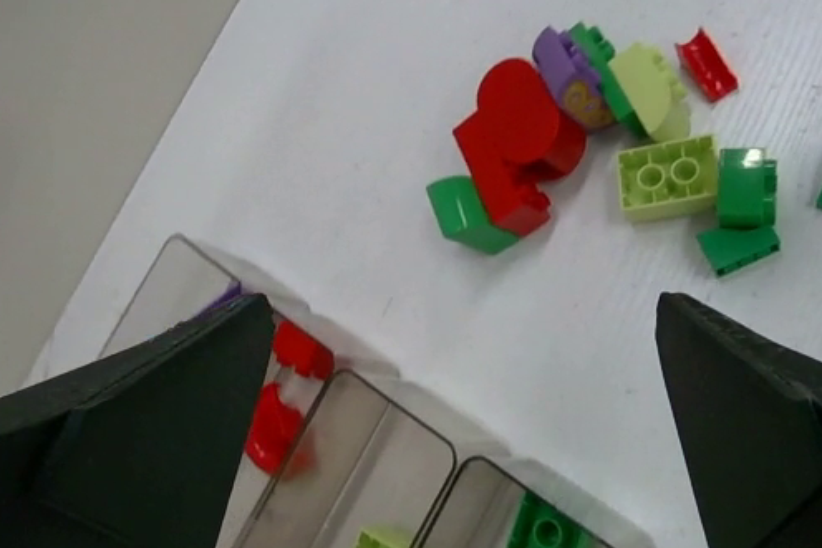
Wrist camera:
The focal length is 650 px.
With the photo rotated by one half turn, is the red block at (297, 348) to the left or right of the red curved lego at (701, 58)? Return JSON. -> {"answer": "right"}
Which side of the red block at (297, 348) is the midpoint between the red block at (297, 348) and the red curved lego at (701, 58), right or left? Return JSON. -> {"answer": "right"}
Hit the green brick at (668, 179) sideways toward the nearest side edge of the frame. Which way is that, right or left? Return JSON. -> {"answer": "right"}
